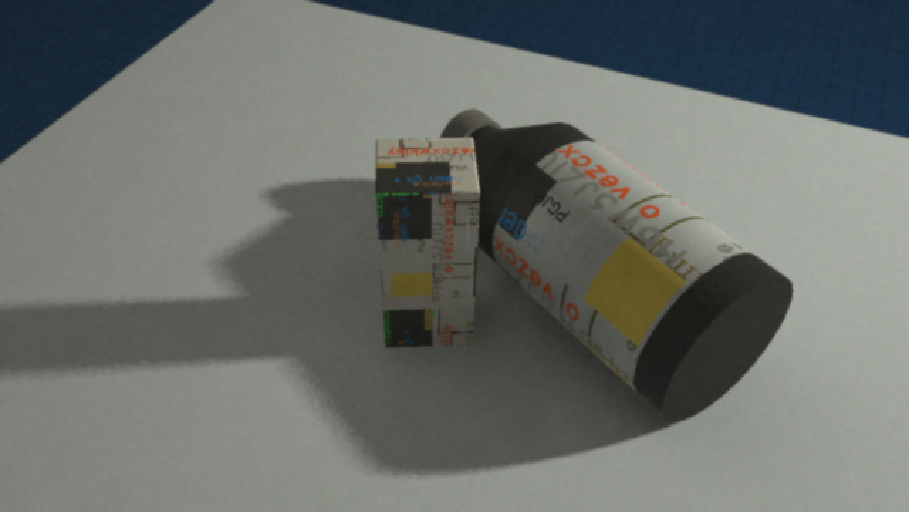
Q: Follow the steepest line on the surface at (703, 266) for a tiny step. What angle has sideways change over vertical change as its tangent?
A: 81 deg.
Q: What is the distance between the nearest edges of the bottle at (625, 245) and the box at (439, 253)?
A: 5 mm.
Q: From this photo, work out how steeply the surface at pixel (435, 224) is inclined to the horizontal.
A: 90 deg.
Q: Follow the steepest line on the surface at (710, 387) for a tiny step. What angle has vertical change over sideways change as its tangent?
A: 90 deg.
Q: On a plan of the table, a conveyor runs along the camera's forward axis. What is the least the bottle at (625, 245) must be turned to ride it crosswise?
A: 54 deg.
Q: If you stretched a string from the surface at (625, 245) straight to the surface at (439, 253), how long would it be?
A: 71 mm.
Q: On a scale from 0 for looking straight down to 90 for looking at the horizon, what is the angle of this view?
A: 46 deg.
